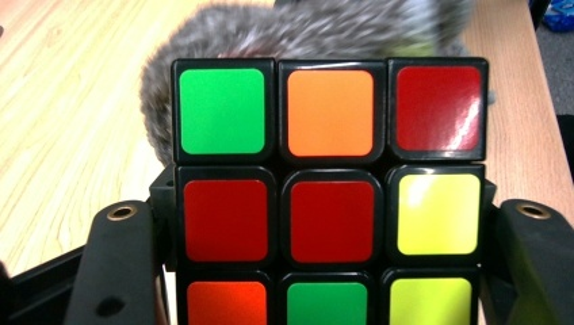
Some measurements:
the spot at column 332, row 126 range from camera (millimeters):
65
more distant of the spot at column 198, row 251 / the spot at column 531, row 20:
spot at column 531, row 20
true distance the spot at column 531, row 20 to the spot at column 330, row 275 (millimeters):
250
